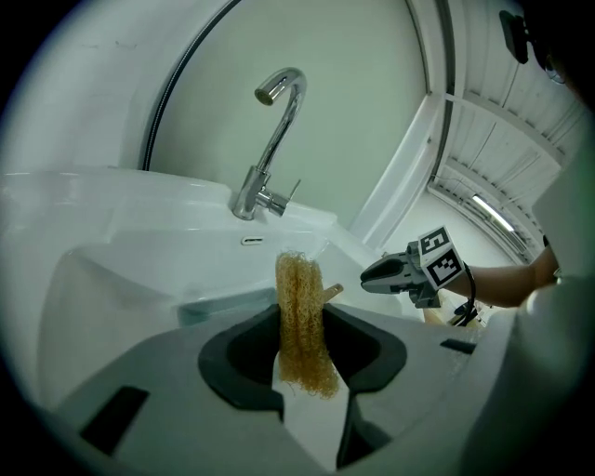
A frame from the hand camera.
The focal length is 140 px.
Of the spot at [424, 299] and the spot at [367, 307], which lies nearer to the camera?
The spot at [424, 299]
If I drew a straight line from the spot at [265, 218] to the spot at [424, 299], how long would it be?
Approximately 14.8 inches
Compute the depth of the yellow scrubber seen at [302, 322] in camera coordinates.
Approximately 3.4 inches
